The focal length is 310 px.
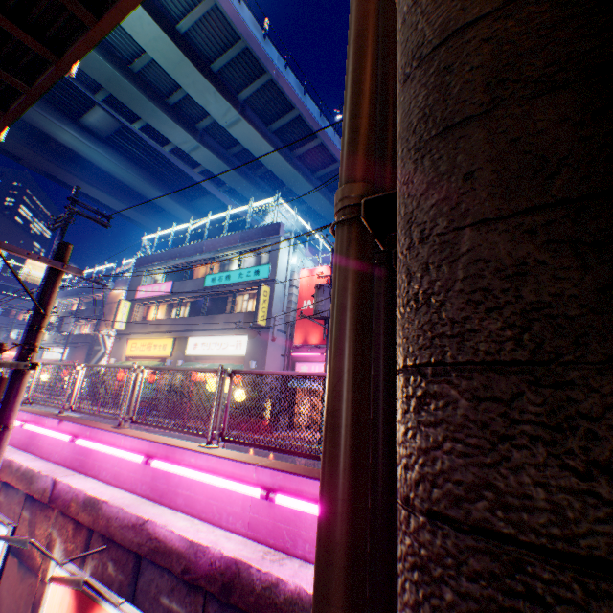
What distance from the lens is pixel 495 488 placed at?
706 mm

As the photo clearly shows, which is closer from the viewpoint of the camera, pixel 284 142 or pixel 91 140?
pixel 284 142

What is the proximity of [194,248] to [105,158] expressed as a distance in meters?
18.5

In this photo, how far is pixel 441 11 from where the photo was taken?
1.22 m

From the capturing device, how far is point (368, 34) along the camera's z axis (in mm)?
1886

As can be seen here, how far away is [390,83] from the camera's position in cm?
239

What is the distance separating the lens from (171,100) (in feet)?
82.3

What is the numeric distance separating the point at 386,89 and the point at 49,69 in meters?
10.4

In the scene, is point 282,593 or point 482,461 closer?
point 482,461

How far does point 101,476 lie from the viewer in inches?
215

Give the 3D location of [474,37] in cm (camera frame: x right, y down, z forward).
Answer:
(59, -95, 108)

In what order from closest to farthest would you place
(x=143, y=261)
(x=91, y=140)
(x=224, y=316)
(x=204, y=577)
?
1. (x=204, y=577)
2. (x=224, y=316)
3. (x=143, y=261)
4. (x=91, y=140)

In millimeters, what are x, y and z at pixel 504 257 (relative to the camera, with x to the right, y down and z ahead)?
(535, -133, 829)

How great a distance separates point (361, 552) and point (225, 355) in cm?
1906

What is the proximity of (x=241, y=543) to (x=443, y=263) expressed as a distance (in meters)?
4.00

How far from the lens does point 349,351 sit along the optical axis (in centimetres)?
133

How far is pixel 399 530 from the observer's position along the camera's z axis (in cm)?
90

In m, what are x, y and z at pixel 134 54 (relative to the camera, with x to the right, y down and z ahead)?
(-12.38, -18.18, 22.08)

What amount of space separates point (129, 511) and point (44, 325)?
2.95m

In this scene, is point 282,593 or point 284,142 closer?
point 282,593

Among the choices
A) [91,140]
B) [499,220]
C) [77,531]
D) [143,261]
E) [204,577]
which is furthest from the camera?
[91,140]

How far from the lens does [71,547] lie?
4770 mm

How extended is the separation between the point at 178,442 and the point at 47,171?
44.5m
